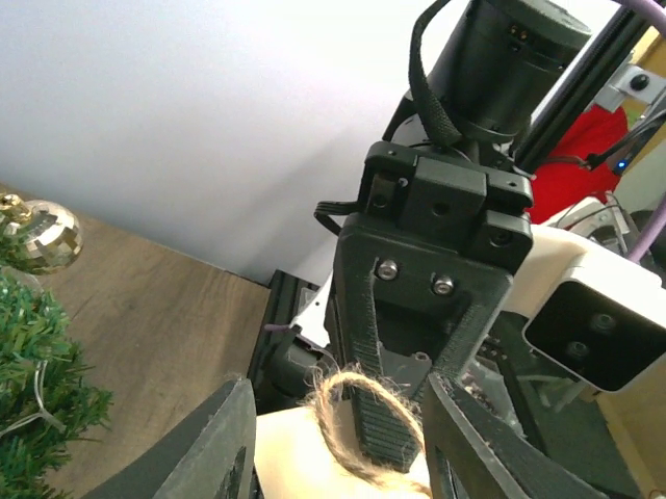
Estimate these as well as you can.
<question>Estimate how far from the lens the spot at pixel (304, 187) is.</question>
<answer>About 0.739 m.</answer>
<question>Report the depth value at the spot at pixel (508, 105).</question>
<answer>About 0.191 m.</answer>
<question>As seen in the photo, which lies farther from the camera: the spot at pixel (178, 337) or the spot at pixel (596, 255)?</question>
<answer>The spot at pixel (178, 337).</answer>
<question>Is the spot at pixel (466, 341) in front of the spot at pixel (537, 159), as seen from the camera?</question>
<answer>Yes.</answer>
